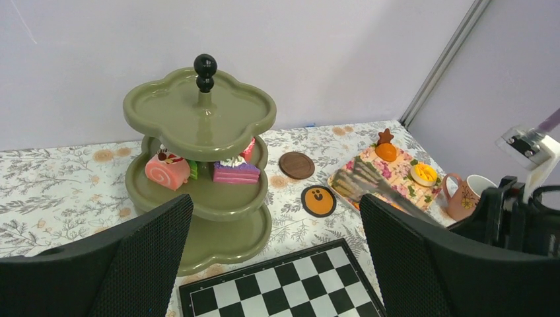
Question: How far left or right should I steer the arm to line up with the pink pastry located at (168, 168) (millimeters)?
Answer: left 159

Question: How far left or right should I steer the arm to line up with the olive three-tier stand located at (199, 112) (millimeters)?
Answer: left 111

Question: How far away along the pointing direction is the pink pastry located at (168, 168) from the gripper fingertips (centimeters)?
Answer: 16.9

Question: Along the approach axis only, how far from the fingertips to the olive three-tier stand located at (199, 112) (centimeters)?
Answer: 22.1

